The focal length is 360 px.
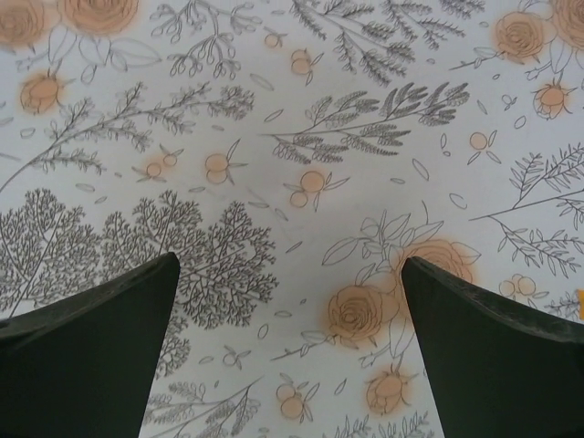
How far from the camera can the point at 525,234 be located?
0.183 m

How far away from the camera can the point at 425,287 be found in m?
0.125

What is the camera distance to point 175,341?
6.53 inches

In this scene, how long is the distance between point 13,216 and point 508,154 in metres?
0.247

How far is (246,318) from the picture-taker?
169mm

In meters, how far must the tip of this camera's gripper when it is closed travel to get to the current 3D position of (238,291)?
0.036

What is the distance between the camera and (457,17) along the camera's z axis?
0.193m

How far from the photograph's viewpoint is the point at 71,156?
17.1 cm

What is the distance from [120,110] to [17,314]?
0.348ft

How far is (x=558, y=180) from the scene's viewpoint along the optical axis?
18.7 cm

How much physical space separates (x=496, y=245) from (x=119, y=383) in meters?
0.175

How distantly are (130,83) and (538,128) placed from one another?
21.3cm

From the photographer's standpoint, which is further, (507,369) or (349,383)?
(349,383)

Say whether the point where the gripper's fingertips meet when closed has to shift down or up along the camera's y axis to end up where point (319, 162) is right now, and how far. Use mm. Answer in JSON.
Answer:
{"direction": "up", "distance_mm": 46}

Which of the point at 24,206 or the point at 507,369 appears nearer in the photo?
the point at 507,369

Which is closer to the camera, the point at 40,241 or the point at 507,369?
the point at 507,369

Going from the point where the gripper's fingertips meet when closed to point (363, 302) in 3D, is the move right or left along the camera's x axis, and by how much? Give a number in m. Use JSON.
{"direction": "right", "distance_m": 0.035}

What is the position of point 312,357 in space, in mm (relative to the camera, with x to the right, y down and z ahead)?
(9, 66, 169)

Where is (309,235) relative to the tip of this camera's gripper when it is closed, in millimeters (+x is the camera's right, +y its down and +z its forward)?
(10, -10, 26)

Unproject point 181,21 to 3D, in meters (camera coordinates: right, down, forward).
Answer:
(-0.058, -0.100, 0.182)

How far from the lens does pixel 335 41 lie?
187 mm

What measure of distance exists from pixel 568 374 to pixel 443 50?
177 mm

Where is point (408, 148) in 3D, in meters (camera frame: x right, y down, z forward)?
(0.059, -0.035, 0.183)

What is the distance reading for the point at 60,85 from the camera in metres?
0.175
